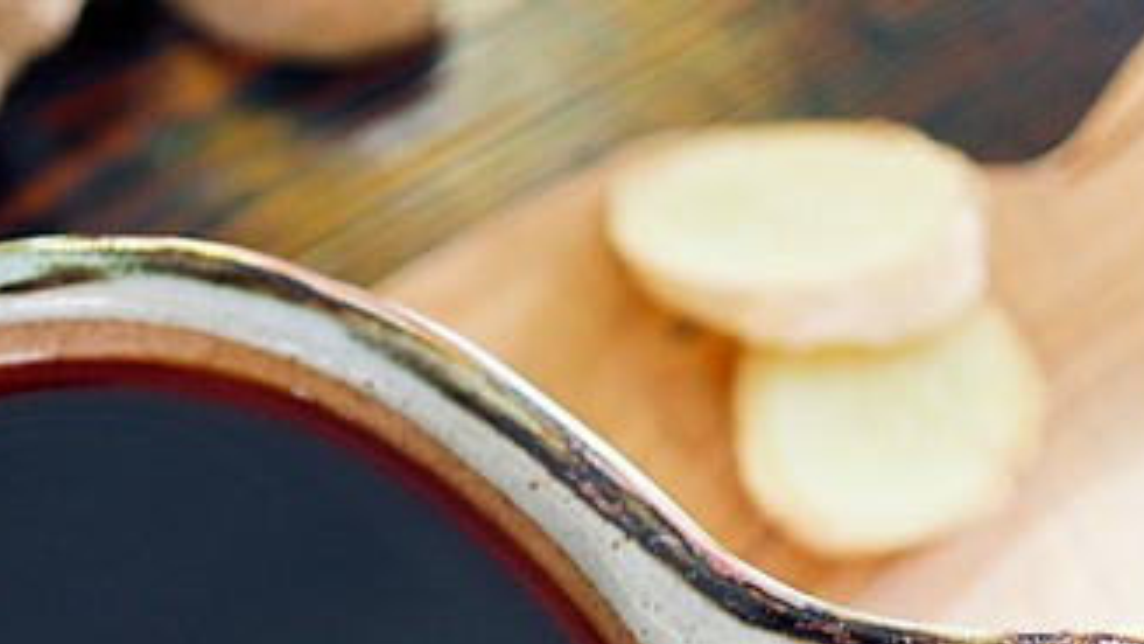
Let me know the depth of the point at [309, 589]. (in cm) 27.5 cm
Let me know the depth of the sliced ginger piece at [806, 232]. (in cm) 31.0 cm
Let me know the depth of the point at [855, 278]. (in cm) 30.3 cm
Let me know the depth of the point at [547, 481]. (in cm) 26.7 cm
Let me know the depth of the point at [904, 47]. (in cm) 35.7 cm
